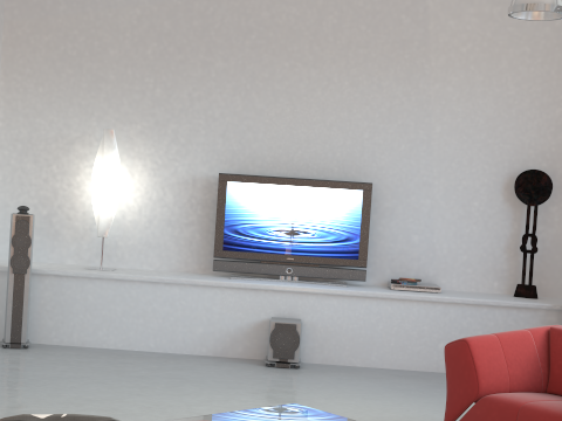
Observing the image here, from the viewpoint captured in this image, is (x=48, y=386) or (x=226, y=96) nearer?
(x=48, y=386)

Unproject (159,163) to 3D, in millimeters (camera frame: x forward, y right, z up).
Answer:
(9410, -1102, 430)

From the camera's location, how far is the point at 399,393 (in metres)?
7.74

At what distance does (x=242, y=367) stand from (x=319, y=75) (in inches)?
109

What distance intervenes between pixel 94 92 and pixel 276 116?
1.67m

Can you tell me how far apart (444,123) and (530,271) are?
1.52m

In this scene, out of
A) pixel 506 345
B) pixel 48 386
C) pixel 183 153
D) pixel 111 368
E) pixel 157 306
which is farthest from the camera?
pixel 183 153

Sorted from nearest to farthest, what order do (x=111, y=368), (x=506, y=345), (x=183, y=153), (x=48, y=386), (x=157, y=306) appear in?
1. (x=506, y=345)
2. (x=48, y=386)
3. (x=111, y=368)
4. (x=157, y=306)
5. (x=183, y=153)

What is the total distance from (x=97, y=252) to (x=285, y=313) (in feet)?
6.19

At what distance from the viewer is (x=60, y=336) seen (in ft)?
29.0

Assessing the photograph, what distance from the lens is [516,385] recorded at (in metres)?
6.03

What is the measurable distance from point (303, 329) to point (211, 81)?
7.87 ft

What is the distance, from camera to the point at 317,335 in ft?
28.9

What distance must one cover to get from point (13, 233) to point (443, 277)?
3.79 metres

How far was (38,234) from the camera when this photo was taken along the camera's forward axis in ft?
31.0

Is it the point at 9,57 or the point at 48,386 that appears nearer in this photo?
the point at 48,386

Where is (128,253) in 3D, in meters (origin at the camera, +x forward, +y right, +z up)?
(9.43, -1.39, -0.39)

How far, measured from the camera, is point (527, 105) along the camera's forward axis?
30.7 feet

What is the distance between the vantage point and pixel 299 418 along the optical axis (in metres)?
5.33

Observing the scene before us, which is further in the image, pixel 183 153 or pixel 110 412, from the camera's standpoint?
pixel 183 153

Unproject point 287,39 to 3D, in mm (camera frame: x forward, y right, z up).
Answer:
(9374, 56, 1544)

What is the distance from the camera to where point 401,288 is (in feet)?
29.6

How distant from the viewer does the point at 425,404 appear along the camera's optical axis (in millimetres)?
7411
